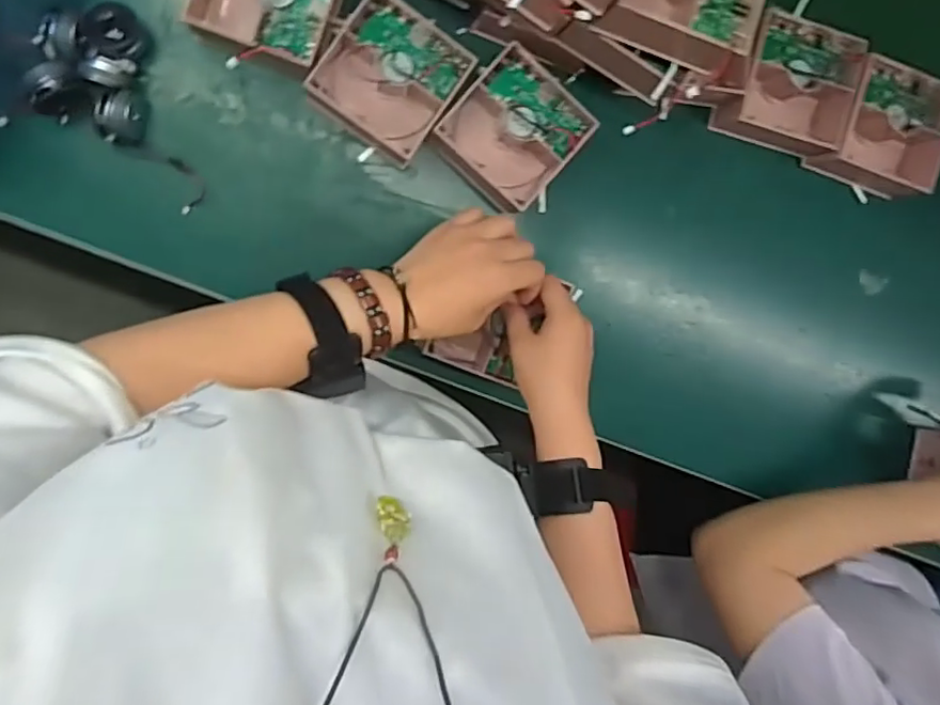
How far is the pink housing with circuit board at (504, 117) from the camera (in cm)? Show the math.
Edges: (560, 82), (469, 183)
True size ~ 11.7 cm
Apparent size = sqrt((560 - 469)**2 + (183 - 82)**2) = 136 px
Focal length ~ 640 px
Distance from the camera = focal length * true size / apparent size = 640 * 11.7 / 136 = 55.1 cm
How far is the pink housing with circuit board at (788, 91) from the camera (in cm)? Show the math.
Edges: (811, 20), (769, 149)
True size ~ 12.4 cm
Apparent size = sqrt((811 - 769)**2 + (149 - 20)**2) = 136 px
Distance from the camera = focal length * true size / apparent size = 640 * 12.4 / 136 = 58.4 cm
